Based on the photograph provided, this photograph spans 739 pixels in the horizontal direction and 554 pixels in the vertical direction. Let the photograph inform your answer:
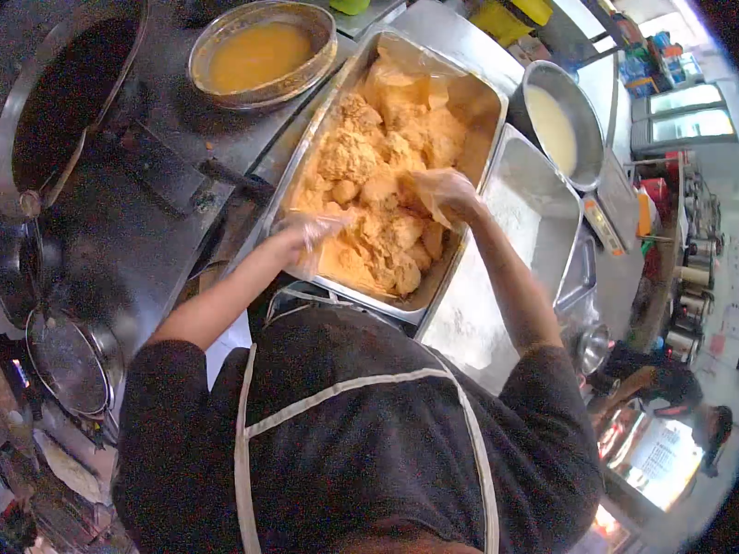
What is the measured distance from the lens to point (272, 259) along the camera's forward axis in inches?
14.53

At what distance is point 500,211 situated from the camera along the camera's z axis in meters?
0.615

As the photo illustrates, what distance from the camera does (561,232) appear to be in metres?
0.684

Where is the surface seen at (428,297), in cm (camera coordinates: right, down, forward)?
(10.6, 3.6, 50.3)

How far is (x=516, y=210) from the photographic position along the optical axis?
0.626 meters

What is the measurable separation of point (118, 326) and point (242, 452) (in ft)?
1.935

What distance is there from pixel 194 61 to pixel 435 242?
1.953 feet

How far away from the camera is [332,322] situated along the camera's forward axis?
41.5 cm

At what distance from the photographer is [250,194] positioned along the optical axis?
525mm

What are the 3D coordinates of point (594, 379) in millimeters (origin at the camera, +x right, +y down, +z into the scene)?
(945, 420, 837)

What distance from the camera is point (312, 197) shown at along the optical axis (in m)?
0.523

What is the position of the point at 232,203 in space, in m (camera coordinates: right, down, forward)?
(-0.274, -0.149, 0.511)

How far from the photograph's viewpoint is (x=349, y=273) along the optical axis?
52.6cm

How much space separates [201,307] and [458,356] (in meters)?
0.573

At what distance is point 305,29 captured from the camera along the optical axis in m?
0.398
